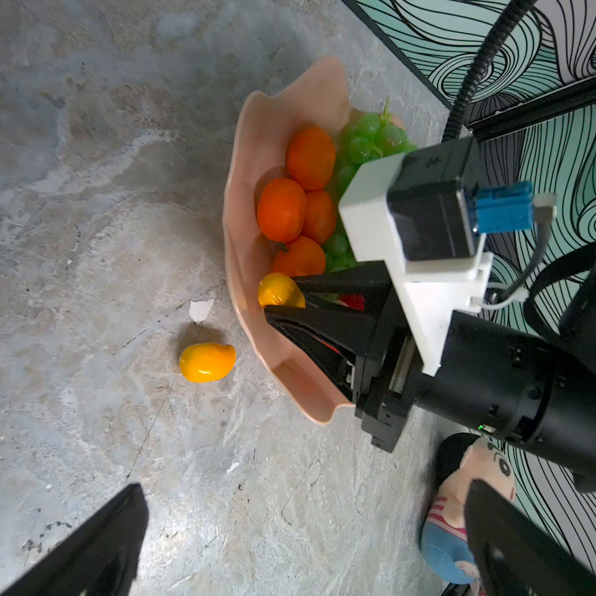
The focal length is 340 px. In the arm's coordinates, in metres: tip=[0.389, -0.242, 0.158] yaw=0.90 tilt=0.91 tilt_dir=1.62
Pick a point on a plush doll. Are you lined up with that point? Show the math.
Plush doll: at (455, 489)
Going straight down, the gripper lands at: (129, 414)
Offset right in the image ≈ 0.390 m
Offset up in the image ≈ -0.145 m
Image right, in the arm's axes = (cos(yaw), sin(yaw)) = (cos(0.90), sin(0.90)) = (0.622, 0.783)
Image up, in the arm's axes = (-sin(yaw), cos(yaw)) = (-0.783, 0.622)
Move = offset right · image right + offset up · image up = 0.390 · (0.622, 0.783) + (-0.145) · (-0.783, 0.622) = (0.356, 0.215) m
Target = tip + move = (0.389, -0.242) + (0.356, 0.215) = (0.745, -0.027) m
Distance to move = √(0.356² + 0.215²) = 0.416 m
Lined up (within 0.02 m)? 0.416 ≥ 0.02, so no
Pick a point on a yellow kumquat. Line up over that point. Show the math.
Yellow kumquat: at (276, 288)
Going straight down, the gripper lands at: (129, 414)
Offset right in the image ≈ 0.067 m
Offset up in the image ≈ 0.071 m
Image right, in the arm's axes = (cos(yaw), sin(yaw)) = (cos(0.90), sin(0.90)) = (0.622, 0.783)
Image up, in the arm's axes = (-sin(yaw), cos(yaw)) = (-0.783, 0.622)
Move = offset right · image right + offset up · image up = 0.067 · (0.622, 0.783) + 0.071 · (-0.783, 0.622) = (-0.014, 0.097) m
Target = tip + move = (0.389, -0.242) + (-0.014, 0.097) = (0.375, -0.145) m
Distance to move = √((-0.014)² + 0.097²) = 0.098 m
Lined up already (within 0.02 m)? 0.098 ≥ 0.02, so no
